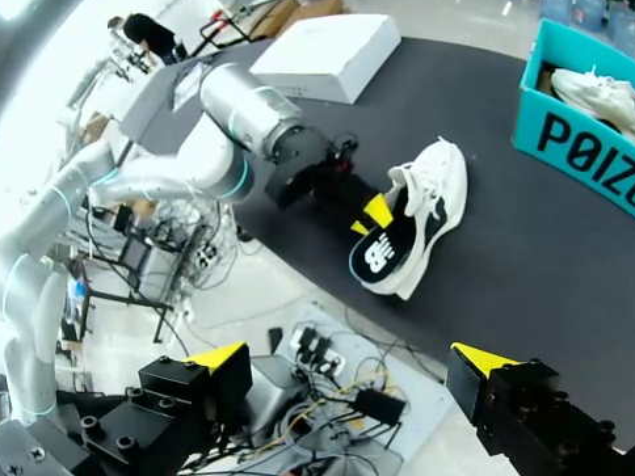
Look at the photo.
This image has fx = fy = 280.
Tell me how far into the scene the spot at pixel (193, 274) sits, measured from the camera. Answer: Close to 1.869 metres.
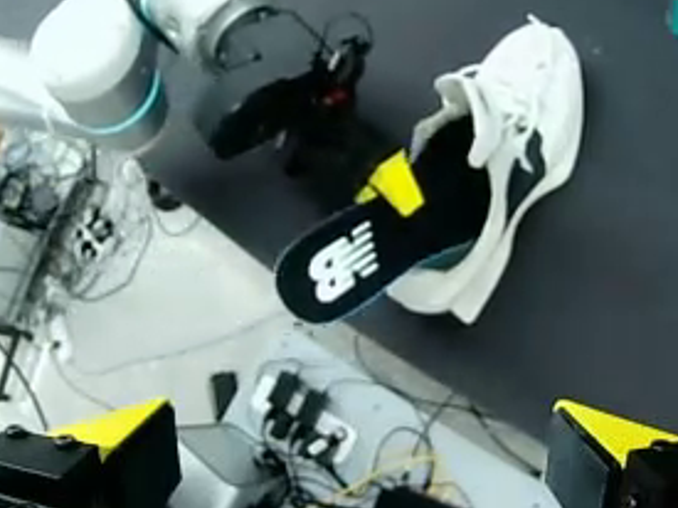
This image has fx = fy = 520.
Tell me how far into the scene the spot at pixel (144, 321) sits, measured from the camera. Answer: Close to 1.625 metres.
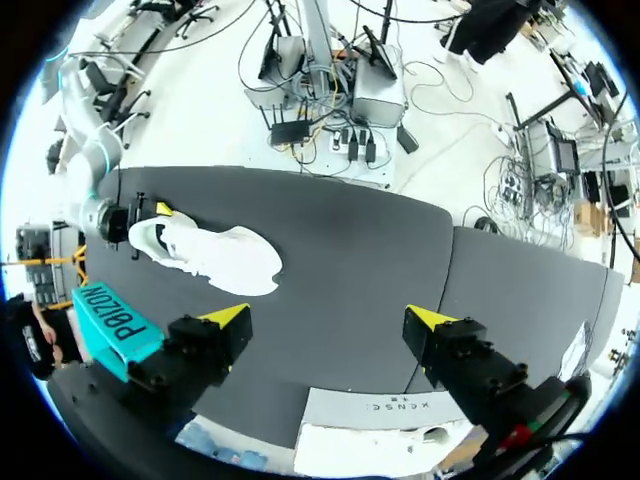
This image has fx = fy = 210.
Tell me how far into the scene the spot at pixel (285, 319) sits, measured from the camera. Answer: Close to 0.348 metres.
